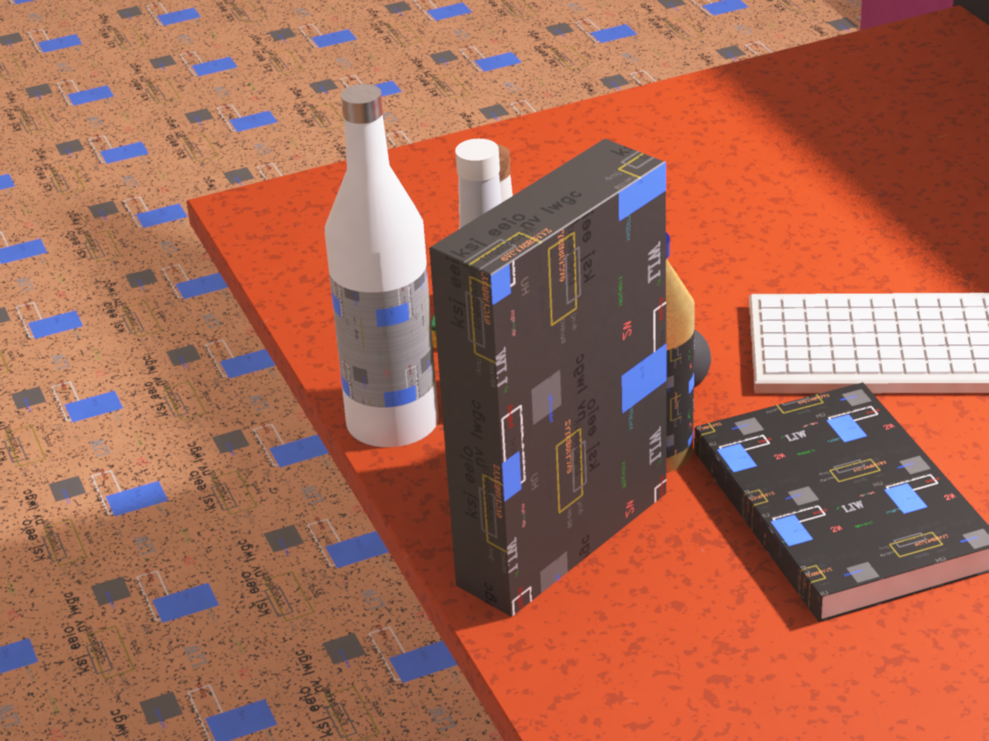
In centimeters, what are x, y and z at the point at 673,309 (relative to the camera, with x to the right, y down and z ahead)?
(13.4, -4.6, 157.7)

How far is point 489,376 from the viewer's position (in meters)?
1.409

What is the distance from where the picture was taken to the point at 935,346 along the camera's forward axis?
1.751 meters

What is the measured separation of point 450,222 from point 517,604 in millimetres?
547

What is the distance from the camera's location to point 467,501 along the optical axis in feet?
4.910

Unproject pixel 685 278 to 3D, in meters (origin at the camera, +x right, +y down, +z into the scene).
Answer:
(0.170, -0.082, 1.880)

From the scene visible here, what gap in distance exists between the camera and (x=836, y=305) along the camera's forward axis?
180.4cm

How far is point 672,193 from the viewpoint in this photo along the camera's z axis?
2.000m

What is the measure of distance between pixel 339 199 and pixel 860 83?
2.500 feet

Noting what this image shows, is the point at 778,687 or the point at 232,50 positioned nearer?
the point at 778,687

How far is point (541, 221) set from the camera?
55.31 inches

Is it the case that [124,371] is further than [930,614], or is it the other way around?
[124,371]

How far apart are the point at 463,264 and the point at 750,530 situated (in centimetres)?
36.4

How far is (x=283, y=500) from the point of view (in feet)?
9.233

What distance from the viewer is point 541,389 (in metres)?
1.449

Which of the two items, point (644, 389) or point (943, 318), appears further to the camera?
point (943, 318)

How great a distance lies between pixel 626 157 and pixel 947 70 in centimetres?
81.2

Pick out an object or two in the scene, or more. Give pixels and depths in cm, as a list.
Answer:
- bottle (379, 288): 161.2 cm
